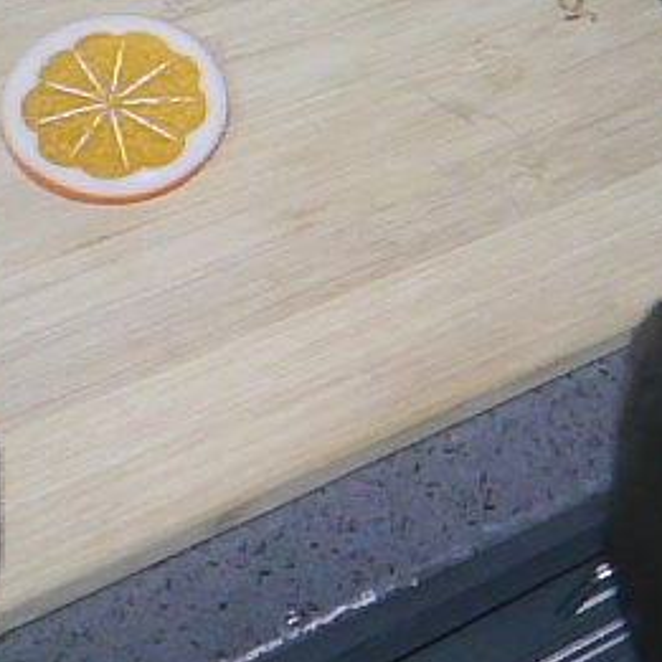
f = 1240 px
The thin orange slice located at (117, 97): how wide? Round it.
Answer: Around 2 in.
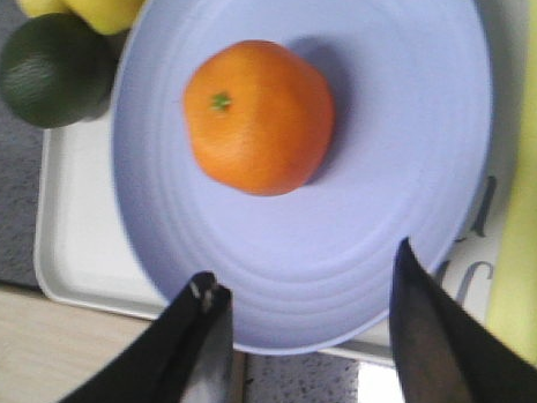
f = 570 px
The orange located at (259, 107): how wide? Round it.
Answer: Around 3 in.
